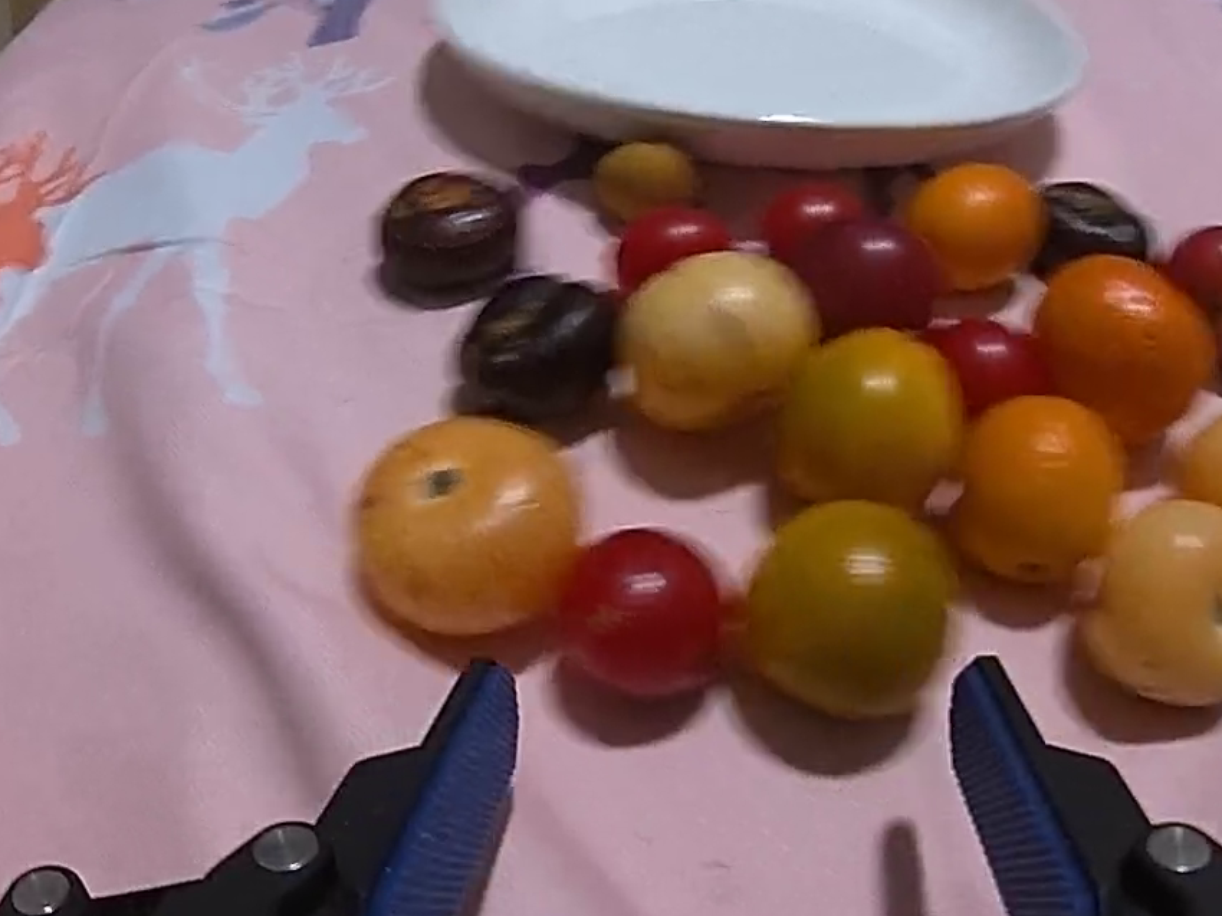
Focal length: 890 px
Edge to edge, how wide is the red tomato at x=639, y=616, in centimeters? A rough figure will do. 3
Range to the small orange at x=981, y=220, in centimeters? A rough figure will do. 23
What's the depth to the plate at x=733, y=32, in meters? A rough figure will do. 0.35
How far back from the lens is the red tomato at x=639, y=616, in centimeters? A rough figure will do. 14
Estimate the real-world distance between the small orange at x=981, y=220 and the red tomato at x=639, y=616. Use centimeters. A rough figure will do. 15
